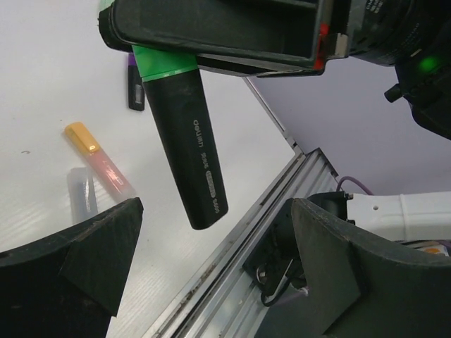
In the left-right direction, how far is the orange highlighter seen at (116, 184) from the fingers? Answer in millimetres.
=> Estimate: 132 mm to the left.
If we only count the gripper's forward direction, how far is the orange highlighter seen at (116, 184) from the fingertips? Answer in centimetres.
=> About 12.3 cm along the axis.
